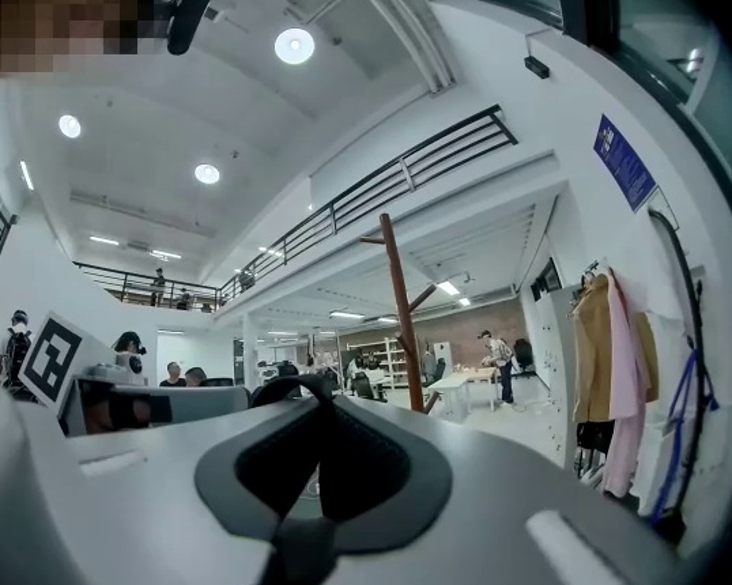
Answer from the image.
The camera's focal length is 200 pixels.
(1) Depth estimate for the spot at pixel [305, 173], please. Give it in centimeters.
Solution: 386.4 cm
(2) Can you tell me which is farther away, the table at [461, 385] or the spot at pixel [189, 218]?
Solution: The spot at pixel [189, 218]
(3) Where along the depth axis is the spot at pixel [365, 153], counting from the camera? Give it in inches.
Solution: 123.7 in
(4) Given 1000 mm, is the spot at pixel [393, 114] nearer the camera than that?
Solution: No
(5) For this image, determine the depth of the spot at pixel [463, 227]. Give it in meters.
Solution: 2.033 m
